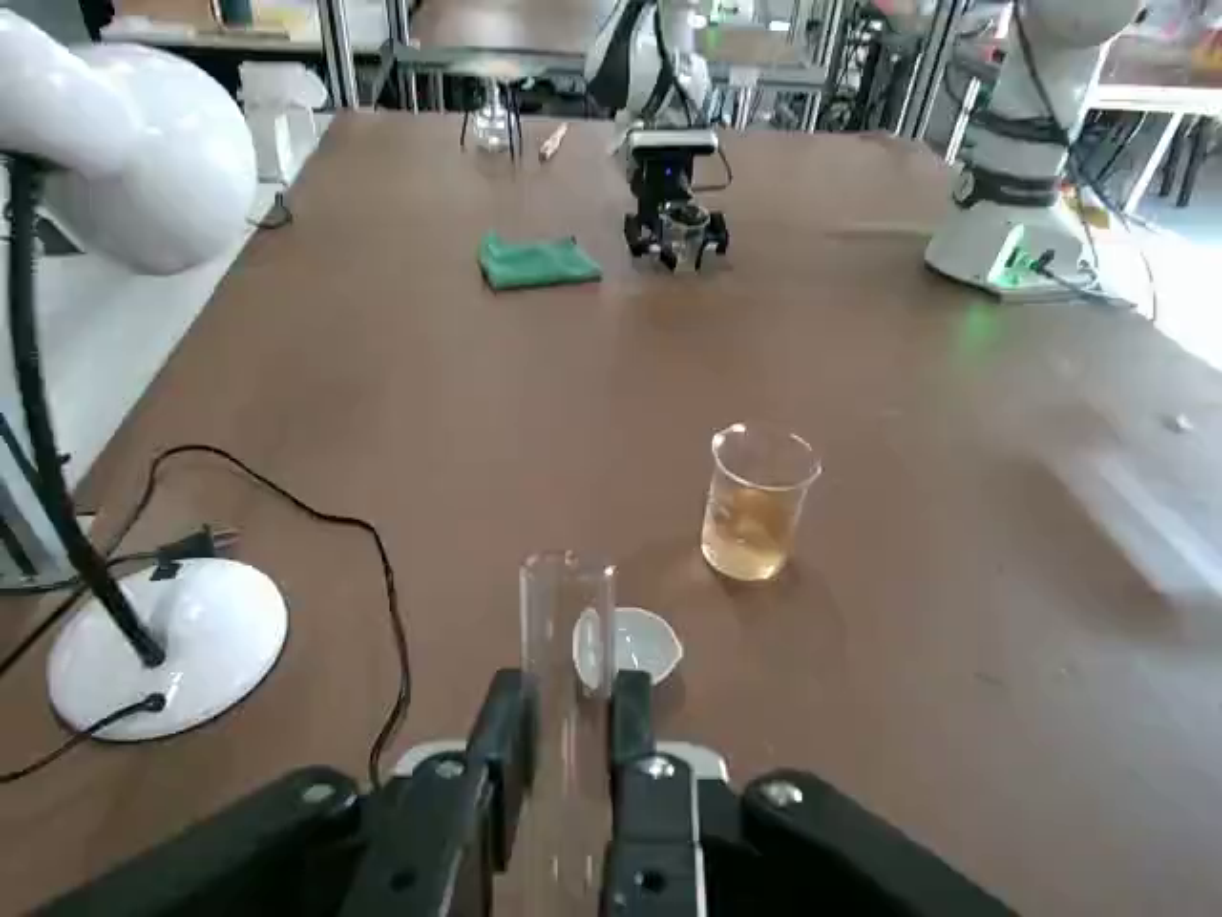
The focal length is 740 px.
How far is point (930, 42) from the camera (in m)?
1.416
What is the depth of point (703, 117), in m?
1.017
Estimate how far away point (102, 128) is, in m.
0.320
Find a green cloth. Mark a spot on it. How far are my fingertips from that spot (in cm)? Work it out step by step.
Where the fingertips would meet: pixel (574, 709), depth ≈ 15.6 cm
Green cloth: pixel (516, 266), depth ≈ 93.4 cm
Ahead = object depth - fingertip depth = 93.4 - 15.6 = 77.8 cm
Right of the fingertips ≈ -11.5 cm
Down from the fingertips ≈ -30.6 cm
Total distance = √(ahead² + right² + down²) = √(77.8² + (-11.5)² + (-30.6)²) = 84.4 cm
